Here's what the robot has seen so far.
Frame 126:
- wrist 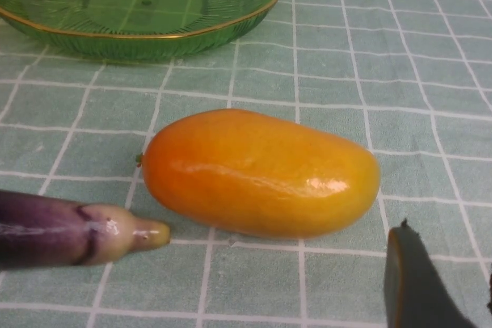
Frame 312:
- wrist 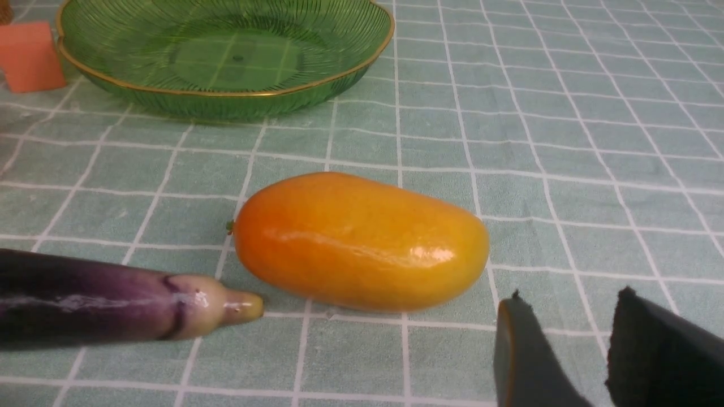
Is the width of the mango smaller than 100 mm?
Yes
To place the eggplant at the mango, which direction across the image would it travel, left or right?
Right
